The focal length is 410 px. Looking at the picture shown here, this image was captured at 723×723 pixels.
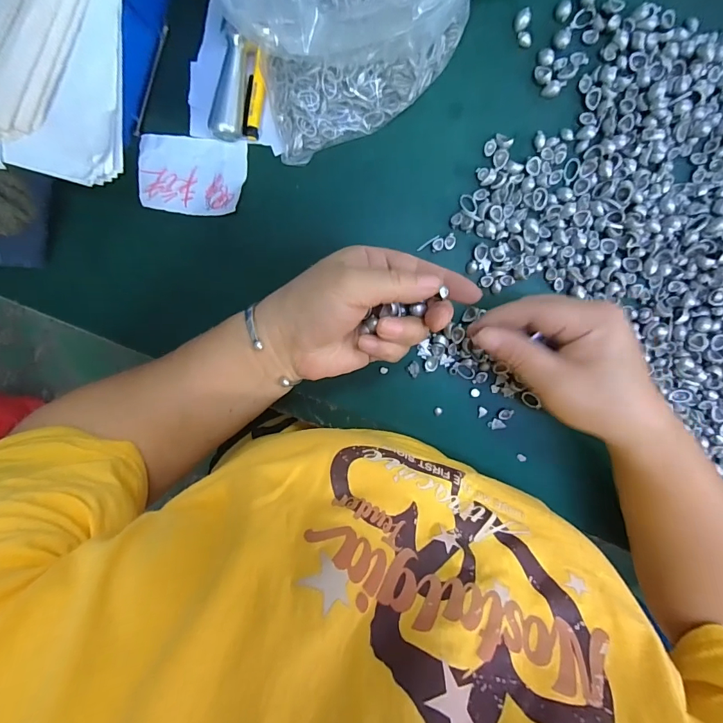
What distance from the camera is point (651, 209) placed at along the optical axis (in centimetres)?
28.5

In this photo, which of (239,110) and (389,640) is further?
(239,110)

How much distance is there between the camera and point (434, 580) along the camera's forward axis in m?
0.190

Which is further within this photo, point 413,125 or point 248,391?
point 413,125

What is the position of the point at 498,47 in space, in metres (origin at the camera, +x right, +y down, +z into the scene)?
(0.093, -0.213, 0.278)

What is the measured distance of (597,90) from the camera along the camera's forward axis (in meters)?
0.276

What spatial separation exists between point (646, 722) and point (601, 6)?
0.392 metres

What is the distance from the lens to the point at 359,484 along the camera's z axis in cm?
20.4

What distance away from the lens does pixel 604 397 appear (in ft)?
0.748

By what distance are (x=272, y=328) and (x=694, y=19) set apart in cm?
34.4

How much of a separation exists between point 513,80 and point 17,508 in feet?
1.201

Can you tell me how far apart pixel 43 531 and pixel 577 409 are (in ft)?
0.849

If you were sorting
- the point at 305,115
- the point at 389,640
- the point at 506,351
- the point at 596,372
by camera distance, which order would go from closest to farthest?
the point at 389,640, the point at 596,372, the point at 506,351, the point at 305,115

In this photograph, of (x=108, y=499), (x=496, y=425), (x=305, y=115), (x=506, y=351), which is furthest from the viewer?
(x=496, y=425)

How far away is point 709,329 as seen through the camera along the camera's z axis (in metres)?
0.289

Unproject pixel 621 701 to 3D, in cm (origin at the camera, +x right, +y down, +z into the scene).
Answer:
(10.7, 14.0, 16.8)

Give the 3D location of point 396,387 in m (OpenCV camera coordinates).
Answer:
(0.027, 0.020, 0.316)

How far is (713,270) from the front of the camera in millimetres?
282

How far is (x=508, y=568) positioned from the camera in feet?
0.677

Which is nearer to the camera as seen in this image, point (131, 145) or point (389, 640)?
point (389, 640)

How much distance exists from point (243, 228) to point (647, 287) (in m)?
0.297

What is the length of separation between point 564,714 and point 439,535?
0.079 m

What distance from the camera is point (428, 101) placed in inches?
11.15
